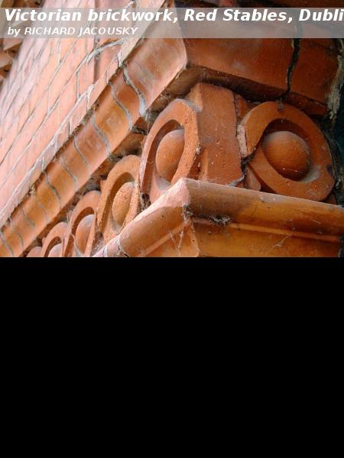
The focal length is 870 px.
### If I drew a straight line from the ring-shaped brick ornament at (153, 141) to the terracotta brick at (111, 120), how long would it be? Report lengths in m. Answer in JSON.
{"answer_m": 0.25}

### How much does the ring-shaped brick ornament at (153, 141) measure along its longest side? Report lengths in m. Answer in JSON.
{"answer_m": 0.22}

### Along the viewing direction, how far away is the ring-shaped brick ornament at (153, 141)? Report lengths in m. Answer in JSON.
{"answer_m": 1.83}

